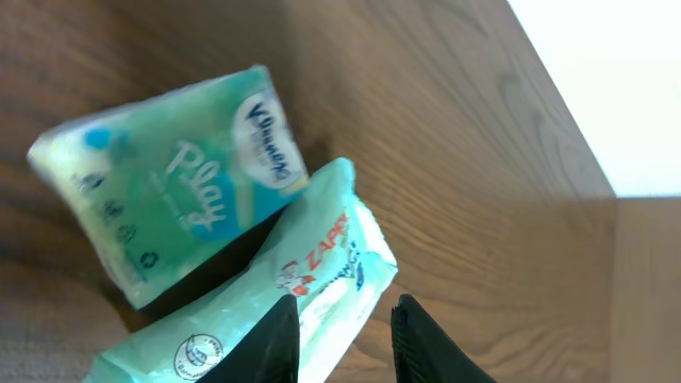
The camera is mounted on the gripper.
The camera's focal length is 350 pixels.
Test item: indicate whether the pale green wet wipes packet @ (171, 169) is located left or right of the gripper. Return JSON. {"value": "left"}
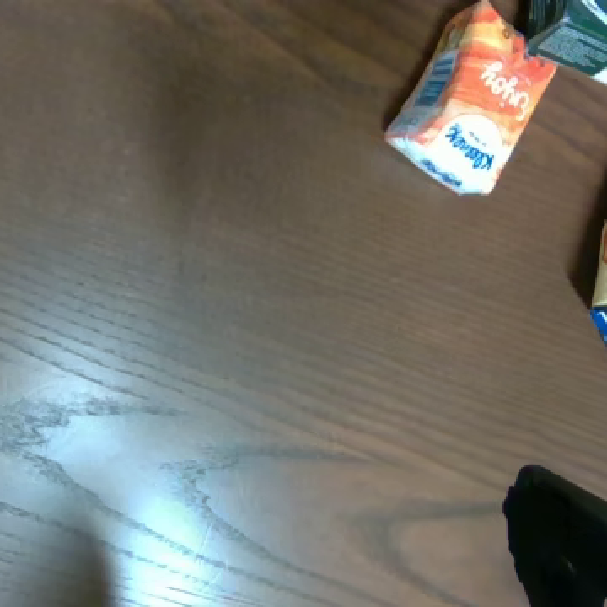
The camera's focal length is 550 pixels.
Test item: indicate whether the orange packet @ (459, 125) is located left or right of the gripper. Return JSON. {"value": "right"}
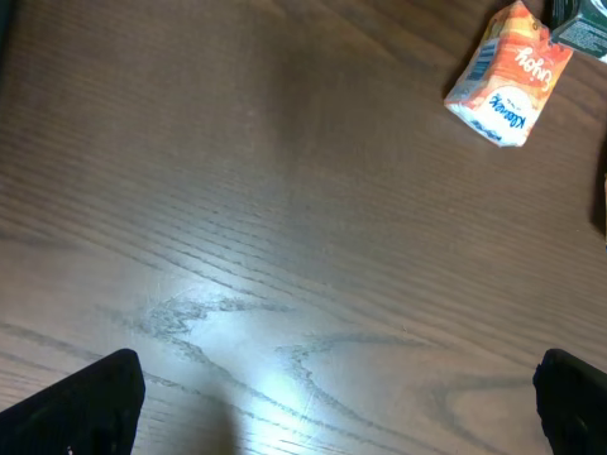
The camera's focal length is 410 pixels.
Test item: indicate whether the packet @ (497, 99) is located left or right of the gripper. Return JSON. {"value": "right"}
